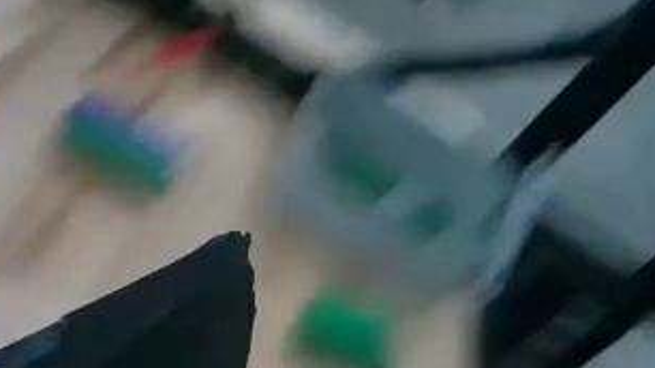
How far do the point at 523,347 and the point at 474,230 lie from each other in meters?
0.238

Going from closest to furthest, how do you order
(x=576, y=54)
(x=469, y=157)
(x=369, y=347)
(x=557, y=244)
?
(x=369, y=347) < (x=576, y=54) < (x=469, y=157) < (x=557, y=244)

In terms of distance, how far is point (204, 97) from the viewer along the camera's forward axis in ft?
1.974

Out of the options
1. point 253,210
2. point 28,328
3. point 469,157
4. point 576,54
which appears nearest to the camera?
point 28,328

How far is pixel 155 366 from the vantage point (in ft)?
0.268

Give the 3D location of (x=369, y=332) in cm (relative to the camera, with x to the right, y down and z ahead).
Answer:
(3.1, 10.5, 49.9)

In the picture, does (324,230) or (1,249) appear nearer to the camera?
(1,249)

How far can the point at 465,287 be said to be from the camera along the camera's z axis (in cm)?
60.9

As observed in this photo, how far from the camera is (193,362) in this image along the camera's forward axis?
90 millimetres

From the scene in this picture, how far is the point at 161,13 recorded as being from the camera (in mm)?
631

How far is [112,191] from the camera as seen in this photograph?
49.2 cm

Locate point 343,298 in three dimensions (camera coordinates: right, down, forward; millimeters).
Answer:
(14, 85, 528)

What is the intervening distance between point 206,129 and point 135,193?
0.097 metres

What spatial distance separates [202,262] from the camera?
99mm

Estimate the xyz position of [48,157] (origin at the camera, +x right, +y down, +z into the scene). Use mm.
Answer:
(-176, -18, 485)

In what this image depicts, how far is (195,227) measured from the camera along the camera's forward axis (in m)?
0.508

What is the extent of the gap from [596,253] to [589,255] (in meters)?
0.013

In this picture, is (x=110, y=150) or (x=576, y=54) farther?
(x=576, y=54)

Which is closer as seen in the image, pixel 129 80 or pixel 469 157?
pixel 129 80

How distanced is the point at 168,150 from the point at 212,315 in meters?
0.439

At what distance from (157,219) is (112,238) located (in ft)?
0.117

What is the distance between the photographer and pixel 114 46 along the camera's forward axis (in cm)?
58.9

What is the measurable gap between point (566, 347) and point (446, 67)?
0.359 m
